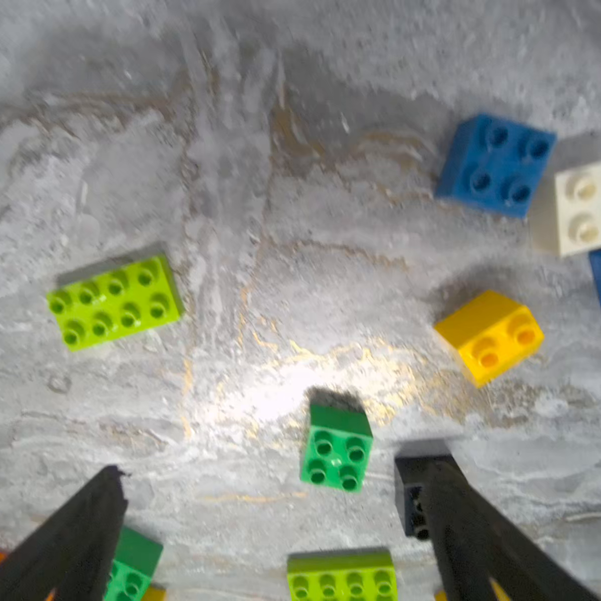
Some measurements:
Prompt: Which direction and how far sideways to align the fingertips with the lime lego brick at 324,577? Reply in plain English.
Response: Relative to the jaws, the side-to-side position of the lime lego brick at 324,577 is 2.7 centimeters to the right.

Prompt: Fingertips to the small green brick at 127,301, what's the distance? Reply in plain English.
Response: Straight-line range from the fingertips to the small green brick at 127,301: 11.6 centimeters.

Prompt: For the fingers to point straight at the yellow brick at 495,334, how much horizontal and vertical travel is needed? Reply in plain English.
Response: To center the yellow brick at 495,334 on the tool axis, the gripper moves 9.0 centimeters to the right and 1.0 centimeters up.

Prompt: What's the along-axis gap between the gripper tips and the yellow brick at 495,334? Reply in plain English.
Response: Counting only the direction the gripper points, the yellow brick at 495,334 is ahead of the jaw tips by 5.8 centimeters.

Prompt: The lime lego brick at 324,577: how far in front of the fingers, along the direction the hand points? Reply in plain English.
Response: Moving straight along its axis, the tool tip reaches the level of the lime lego brick at 324,577 after 4.7 centimeters.

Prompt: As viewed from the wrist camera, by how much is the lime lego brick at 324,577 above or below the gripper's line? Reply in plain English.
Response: Looking through the wrist camera, the vertical separation between the gripper's forward line and the lime lego brick at 324,577 is 14.2 centimeters down.

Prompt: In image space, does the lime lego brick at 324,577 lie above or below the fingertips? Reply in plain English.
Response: The lime lego brick at 324,577 appears below the fingertips in the picture.

